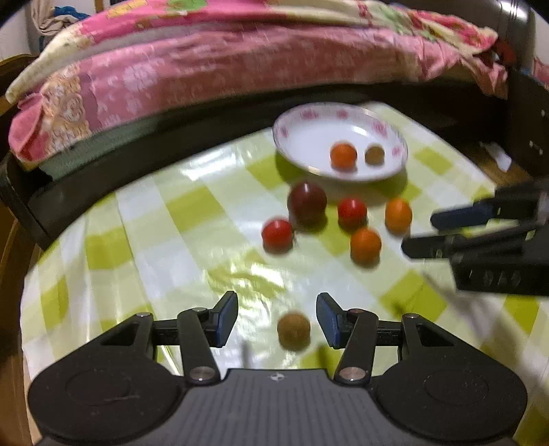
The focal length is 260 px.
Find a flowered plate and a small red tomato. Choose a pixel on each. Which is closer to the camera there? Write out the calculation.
Flowered plate: at (305, 132), depth ≈ 35.1 cm
Small red tomato: at (277, 234), depth ≈ 23.3 cm
Depths: 23.3 < 35.1
Closer: small red tomato
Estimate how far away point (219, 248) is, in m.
0.24
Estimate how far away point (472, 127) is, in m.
0.92
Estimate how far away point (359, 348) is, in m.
0.07
